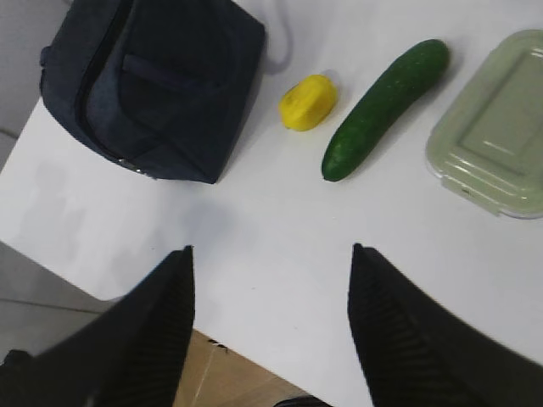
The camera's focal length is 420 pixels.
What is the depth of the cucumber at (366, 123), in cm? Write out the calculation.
Real size ≈ 16.9 cm
Endpoints: (321, 172), (442, 42)
Apparent size = √((442 - 321)² + (172 - 42)²) = 178 px
Depth = focal length × real size / apparent size = 420 × 16.9 / 178 = 39.9 cm
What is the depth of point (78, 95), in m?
0.388
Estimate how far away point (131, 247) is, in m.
0.557
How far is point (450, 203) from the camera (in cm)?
37.1
